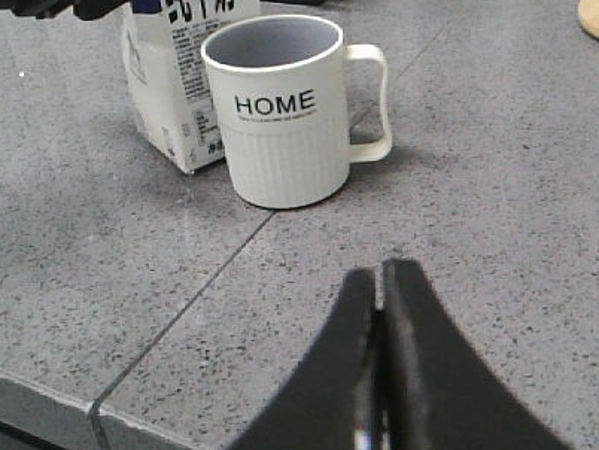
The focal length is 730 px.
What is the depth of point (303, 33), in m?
0.454
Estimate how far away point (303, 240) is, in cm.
42.2
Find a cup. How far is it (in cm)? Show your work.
Location: (288, 45)
Edge pixels: (284, 15), (326, 195)
Size in pixels = sqrt((326 - 284)**2 + (195 - 15)**2) = 185 px
Actual size ~ 11.5 cm
Depth = focal length * actual size / size in pixels = 730 * 11.5 / 185 = 45.4 cm
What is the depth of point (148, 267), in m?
0.409
